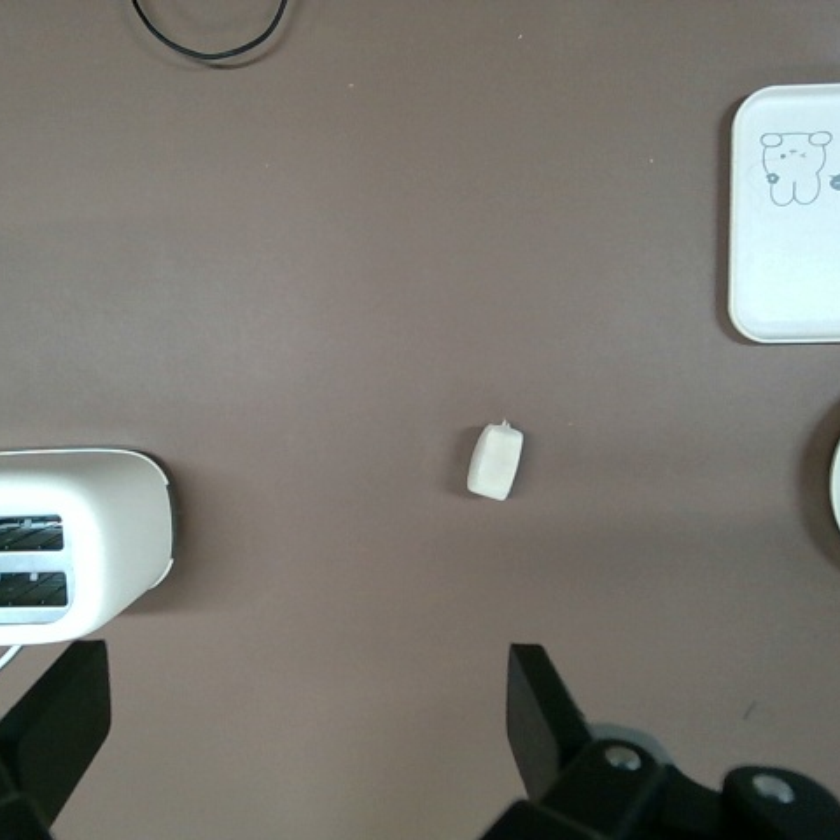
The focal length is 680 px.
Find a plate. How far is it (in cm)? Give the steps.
Position in the image: (818, 161)
Opposite edges: (816, 84), (816, 342)
Apparent span = 342 - 84 = 258 px
Real span ~ 22.2 cm
Distance = focal length * real span / apparent span = 680 * 22.2 / 258 = 58.5 cm
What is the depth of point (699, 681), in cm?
62.7
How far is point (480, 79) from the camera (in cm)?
60.5
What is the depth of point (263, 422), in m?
0.635
